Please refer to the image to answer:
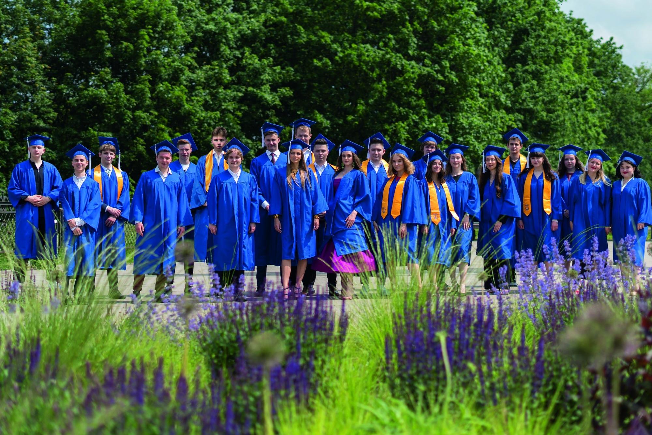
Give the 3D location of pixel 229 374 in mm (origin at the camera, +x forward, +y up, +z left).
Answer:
(8195, -845, 521)

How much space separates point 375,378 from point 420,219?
9.21m

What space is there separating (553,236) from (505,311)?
8964mm

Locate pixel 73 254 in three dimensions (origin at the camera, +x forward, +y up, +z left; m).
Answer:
(10.41, -0.25, 1.72)

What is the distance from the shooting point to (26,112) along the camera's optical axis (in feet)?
161

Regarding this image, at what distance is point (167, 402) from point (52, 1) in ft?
180

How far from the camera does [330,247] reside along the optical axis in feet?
59.3

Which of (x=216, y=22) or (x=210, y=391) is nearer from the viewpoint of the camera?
(x=210, y=391)

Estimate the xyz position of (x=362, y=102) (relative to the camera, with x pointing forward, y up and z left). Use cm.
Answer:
(4781, 361, -114)

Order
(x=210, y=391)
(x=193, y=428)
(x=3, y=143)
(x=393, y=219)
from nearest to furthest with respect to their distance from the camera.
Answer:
(x=193, y=428), (x=210, y=391), (x=393, y=219), (x=3, y=143)

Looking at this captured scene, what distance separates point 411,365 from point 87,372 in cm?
163

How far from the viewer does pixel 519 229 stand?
2061 cm

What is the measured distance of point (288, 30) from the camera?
5300cm

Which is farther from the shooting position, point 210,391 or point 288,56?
point 288,56

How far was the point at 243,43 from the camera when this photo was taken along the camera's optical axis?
55.1 meters

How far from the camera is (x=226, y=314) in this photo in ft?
29.4

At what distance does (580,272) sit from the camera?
18.3 m

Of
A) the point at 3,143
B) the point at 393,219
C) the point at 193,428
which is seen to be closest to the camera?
the point at 193,428

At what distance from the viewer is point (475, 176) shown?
75.3 feet

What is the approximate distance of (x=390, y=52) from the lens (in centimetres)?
4750

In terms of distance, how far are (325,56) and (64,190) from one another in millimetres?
34096

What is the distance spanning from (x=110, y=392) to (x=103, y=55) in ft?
150
